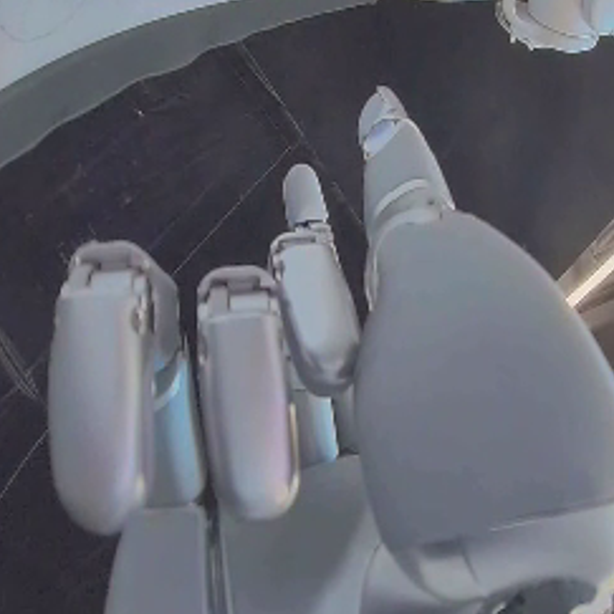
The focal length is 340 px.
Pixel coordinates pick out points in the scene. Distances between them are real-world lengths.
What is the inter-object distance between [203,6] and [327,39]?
699mm

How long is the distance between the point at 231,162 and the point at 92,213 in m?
0.356

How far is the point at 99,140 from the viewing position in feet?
2.130

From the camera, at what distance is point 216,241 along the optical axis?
836mm

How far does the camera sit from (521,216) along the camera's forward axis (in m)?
1.036

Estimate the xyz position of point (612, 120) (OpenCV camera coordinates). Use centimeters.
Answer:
(107.4, -52.4, 79.7)

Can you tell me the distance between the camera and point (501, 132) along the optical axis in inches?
35.87

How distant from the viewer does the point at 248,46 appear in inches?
32.78

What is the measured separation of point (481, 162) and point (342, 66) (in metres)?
0.523

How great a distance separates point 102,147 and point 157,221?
0.608 ft

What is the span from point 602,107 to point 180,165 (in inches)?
53.49

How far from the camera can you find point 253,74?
0.834 metres

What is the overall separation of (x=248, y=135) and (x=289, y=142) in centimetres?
12.5

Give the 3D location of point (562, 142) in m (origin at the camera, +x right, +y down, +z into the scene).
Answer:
(0.864, -0.445, 0.881)

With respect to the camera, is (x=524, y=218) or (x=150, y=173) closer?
(x=150, y=173)

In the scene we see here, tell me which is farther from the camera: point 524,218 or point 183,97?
point 524,218

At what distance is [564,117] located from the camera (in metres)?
0.840

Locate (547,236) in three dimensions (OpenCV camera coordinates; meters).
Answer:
(0.897, -0.199, 1.052)

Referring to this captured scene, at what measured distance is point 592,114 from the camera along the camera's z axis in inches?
31.92

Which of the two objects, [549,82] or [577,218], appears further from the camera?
[577,218]

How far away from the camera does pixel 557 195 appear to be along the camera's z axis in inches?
38.28
